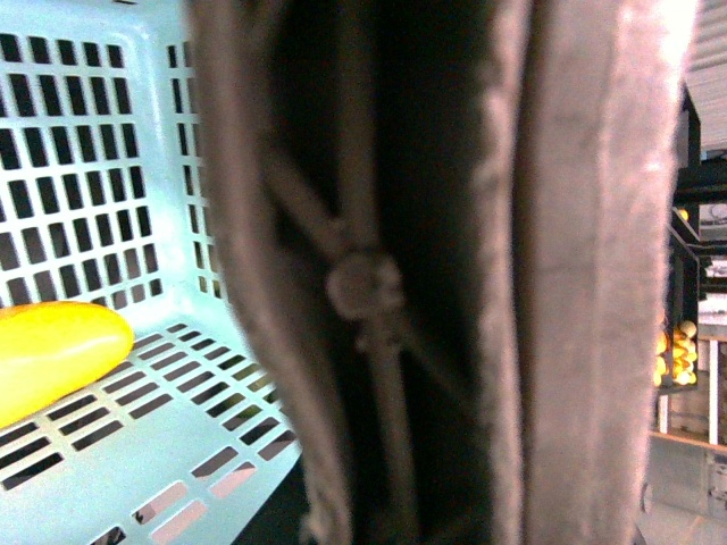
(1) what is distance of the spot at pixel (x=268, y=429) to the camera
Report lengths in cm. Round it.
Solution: Estimated at 25 cm.
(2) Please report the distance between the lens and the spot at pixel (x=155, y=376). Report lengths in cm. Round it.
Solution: I'd say 29 cm.
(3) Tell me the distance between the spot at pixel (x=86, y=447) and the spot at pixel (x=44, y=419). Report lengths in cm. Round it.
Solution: About 4 cm, straight-line.
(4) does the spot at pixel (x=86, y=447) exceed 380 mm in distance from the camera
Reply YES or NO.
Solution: NO.
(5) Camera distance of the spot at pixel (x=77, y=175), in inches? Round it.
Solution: The depth is 11 in.
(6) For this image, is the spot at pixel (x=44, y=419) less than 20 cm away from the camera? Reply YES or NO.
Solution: NO.
